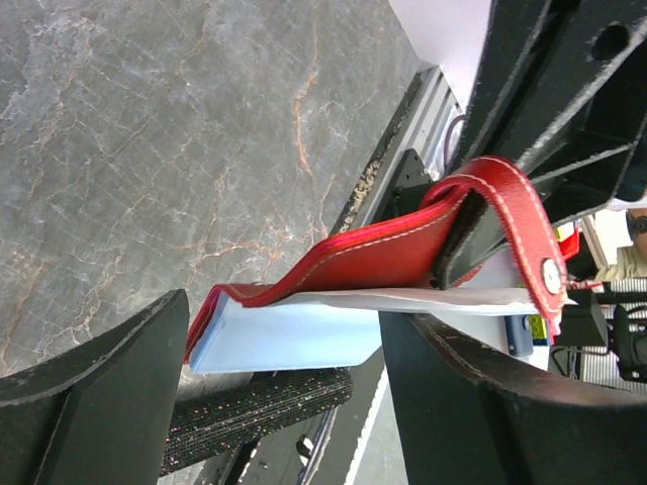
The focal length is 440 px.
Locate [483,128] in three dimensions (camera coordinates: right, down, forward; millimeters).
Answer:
(49, -35, 139)

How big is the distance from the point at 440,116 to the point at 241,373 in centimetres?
52.0

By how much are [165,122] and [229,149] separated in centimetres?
6.1

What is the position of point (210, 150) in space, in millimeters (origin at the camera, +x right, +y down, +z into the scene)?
(-92, -75, 348)

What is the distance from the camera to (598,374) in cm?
371.2

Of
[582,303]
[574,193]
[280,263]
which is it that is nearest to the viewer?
[574,193]

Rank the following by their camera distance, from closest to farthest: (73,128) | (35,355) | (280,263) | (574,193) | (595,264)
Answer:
(574,193), (35,355), (73,128), (280,263), (595,264)

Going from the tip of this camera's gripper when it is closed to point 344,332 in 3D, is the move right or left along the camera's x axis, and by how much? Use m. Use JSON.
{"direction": "right", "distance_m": 0.022}

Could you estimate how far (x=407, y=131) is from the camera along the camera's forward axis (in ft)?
1.984

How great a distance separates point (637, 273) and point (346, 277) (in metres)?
1.816

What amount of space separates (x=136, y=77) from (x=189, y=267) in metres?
0.144

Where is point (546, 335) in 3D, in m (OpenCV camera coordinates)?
(0.401, 0.169, 0.820)

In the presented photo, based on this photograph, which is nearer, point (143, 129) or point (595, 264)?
point (143, 129)

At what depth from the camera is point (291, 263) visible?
1.314 feet

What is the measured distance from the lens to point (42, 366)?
3.16 inches

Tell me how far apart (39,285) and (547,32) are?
0.881 ft

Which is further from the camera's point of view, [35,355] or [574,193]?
[35,355]

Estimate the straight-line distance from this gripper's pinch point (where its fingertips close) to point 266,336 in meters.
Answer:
0.015

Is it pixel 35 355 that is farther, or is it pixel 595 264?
pixel 595 264

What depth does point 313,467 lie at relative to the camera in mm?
380

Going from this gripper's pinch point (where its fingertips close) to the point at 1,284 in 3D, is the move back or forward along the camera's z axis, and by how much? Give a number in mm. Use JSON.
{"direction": "forward", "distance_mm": 77}

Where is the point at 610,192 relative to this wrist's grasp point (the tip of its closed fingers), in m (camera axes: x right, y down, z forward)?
(0.116, -0.037, 0.016)

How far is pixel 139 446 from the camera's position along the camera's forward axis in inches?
3.75

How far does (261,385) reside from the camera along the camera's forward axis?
31.9 cm

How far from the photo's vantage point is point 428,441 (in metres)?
0.101

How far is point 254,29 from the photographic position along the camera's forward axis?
1.336 feet

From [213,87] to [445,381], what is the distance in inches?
13.14
